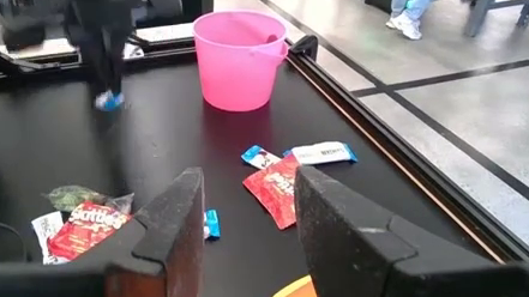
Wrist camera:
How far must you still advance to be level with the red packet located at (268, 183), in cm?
Close to 31.5 cm.
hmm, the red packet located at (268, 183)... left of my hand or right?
Right.
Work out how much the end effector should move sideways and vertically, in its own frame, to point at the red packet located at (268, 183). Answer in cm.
Shift 5.8 cm right and 17.8 cm down.
